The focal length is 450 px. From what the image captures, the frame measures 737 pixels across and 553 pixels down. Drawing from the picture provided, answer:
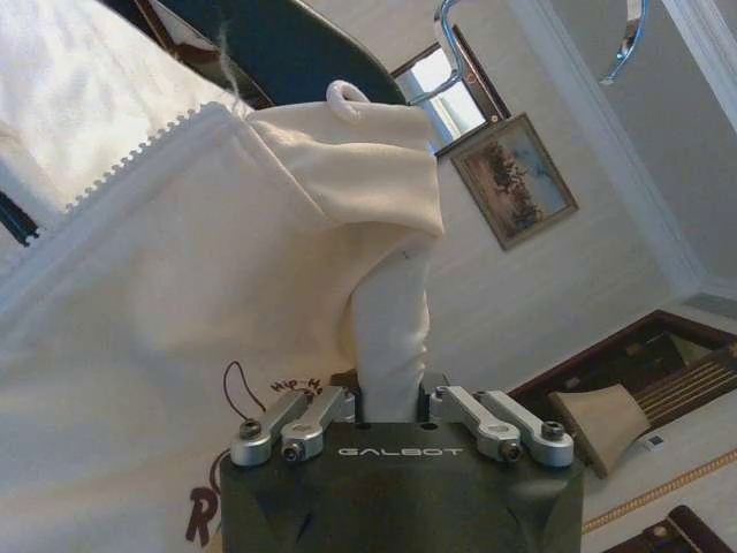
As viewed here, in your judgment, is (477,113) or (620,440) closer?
(620,440)

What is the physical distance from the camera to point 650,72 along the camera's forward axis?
260.6 cm

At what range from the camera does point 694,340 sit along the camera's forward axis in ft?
9.42

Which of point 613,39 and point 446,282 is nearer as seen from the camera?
point 613,39

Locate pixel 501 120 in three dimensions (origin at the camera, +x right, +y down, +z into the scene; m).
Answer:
(1.002, -1.155, 3.253)

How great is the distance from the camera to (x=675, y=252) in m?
3.29

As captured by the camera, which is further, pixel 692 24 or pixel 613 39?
pixel 613 39

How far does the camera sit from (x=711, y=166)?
2.60m

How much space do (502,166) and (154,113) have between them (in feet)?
9.96

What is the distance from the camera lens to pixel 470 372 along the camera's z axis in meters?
3.54

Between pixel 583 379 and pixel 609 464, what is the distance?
134.7cm

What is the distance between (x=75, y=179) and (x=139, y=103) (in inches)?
10.55

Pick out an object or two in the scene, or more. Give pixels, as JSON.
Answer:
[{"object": "shirt", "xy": [174, 255]}]

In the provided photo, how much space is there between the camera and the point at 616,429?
205.0 cm

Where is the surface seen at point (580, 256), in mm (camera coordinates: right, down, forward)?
(1628, -176, 3356)

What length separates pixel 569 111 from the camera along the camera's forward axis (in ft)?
10.60

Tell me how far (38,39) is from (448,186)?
306.5 centimetres

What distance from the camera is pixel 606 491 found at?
208.5 centimetres
